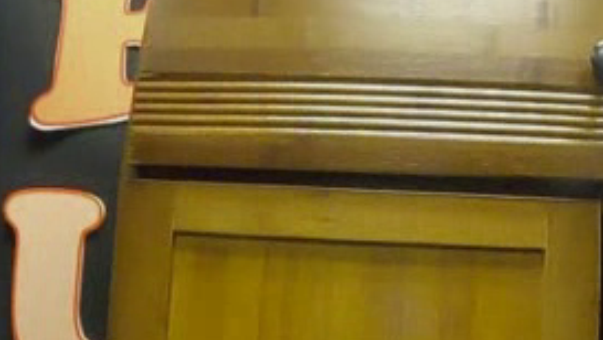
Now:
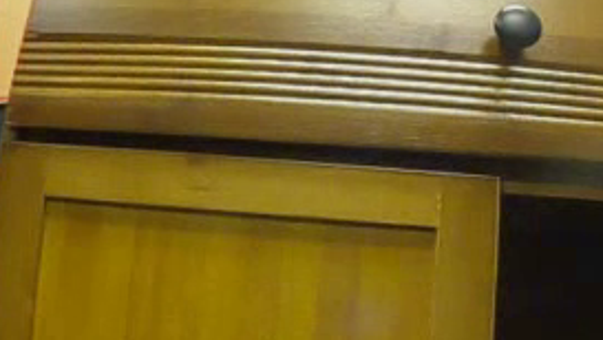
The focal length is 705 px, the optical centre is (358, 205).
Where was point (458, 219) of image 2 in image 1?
[563, 240]
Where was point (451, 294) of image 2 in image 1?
[559, 311]
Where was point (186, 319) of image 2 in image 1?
out of view
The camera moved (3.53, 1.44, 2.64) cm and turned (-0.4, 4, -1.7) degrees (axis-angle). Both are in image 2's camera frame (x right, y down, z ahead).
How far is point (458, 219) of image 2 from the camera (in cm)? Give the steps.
Same point in image 1: (563, 240)
Lens distortion: too large to triangulate
Depth ~ 35.3 cm
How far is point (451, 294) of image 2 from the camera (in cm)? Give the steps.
Same point in image 1: (559, 311)
Lens distortion: too large to triangulate
Depth ~ 34.9 cm
